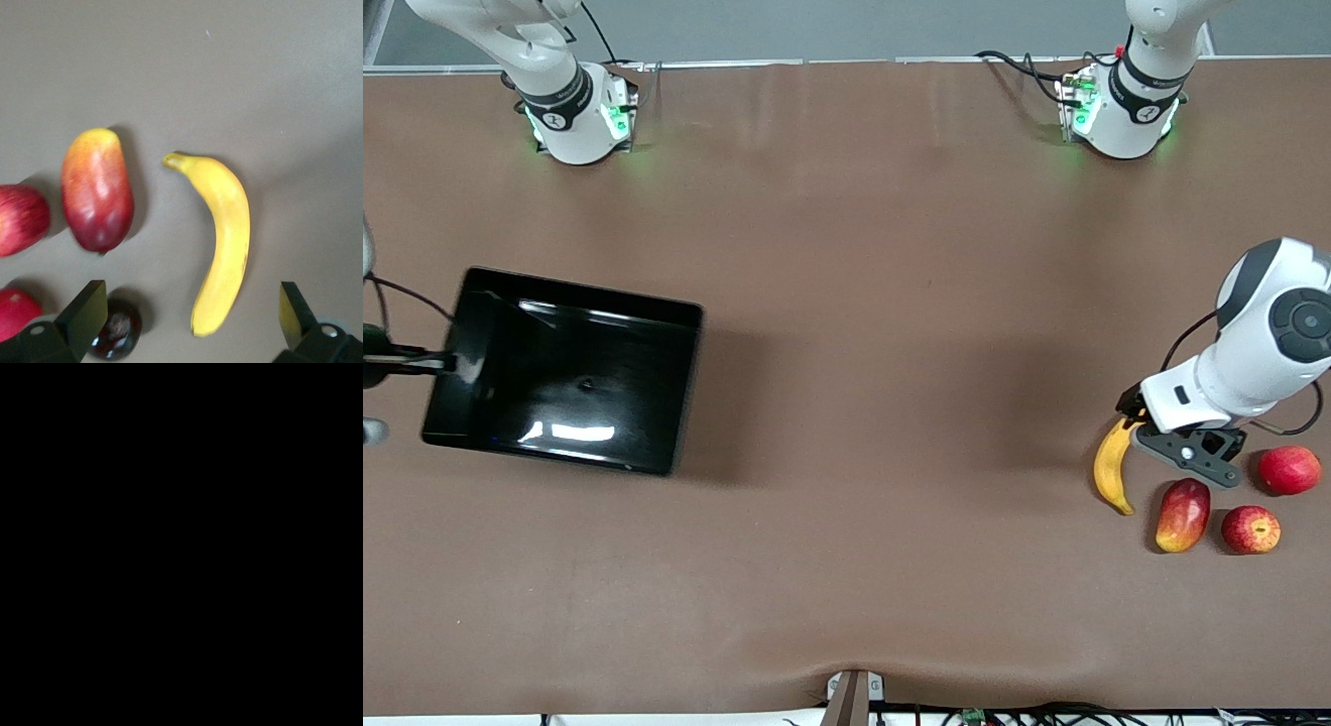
Please identify which of the banana @ (x=224, y=228) and the small dark fruit @ (x=115, y=329) is closest to the gripper fingertips.
Answer:
The banana.
